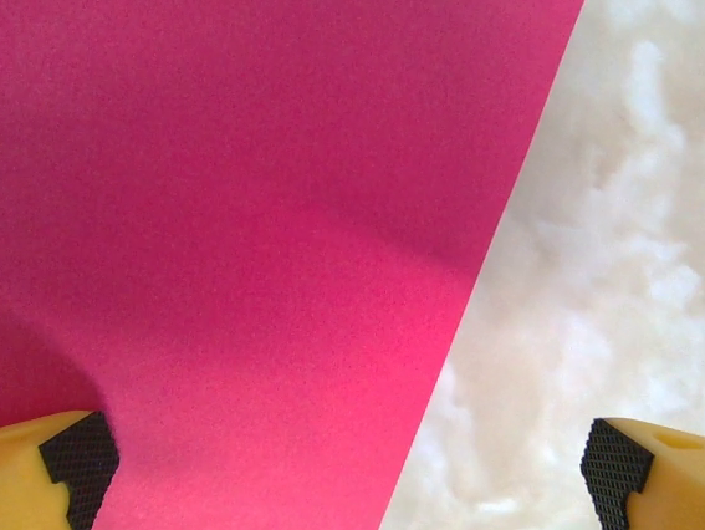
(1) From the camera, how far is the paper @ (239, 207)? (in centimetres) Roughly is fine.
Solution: 9
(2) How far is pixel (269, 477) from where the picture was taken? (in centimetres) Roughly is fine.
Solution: 11
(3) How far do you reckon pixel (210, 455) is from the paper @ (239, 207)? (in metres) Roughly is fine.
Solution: 0.05
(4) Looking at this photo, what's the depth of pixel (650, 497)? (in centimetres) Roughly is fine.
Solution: 8
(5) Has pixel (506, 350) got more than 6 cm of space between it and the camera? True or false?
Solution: true
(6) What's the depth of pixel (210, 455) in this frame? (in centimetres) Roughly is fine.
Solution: 10
